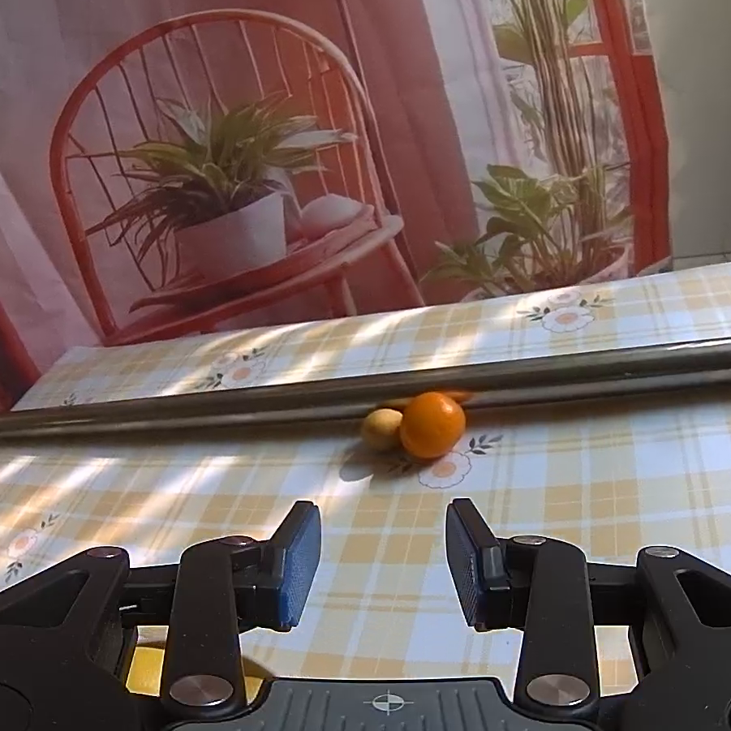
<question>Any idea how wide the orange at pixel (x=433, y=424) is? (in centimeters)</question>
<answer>4</answer>
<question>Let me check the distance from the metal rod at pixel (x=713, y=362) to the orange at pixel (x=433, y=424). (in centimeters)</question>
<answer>16</answer>
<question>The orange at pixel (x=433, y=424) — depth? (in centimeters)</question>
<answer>33</answer>
